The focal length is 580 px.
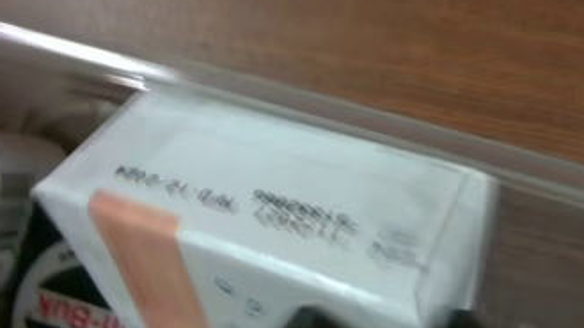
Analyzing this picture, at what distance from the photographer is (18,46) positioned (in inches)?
9.44

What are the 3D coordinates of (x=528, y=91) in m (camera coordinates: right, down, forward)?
(0.085, -0.026, 0.196)

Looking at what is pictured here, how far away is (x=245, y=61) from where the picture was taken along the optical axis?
0.219 metres

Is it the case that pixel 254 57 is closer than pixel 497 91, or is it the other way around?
pixel 497 91

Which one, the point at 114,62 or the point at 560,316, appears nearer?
the point at 560,316

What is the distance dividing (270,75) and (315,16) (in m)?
0.027

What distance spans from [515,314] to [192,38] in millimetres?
155

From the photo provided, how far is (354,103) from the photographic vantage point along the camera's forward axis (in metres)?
0.210

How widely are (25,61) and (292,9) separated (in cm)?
10.5

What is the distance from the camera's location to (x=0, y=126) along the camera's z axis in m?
0.240

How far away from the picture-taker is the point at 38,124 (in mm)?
236

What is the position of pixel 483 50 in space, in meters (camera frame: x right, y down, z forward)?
(0.070, -0.041, 0.200)

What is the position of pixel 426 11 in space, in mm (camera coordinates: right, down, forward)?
(50, -56, 205)

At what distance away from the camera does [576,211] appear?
191mm

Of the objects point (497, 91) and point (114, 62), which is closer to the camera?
point (497, 91)

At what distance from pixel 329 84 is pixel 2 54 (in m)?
0.128

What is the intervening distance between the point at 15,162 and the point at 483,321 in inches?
6.44

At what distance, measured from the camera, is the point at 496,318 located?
19.6 cm

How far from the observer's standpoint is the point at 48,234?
20.2 centimetres

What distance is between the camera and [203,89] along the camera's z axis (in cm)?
22.3

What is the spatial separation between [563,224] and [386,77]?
3.25 inches
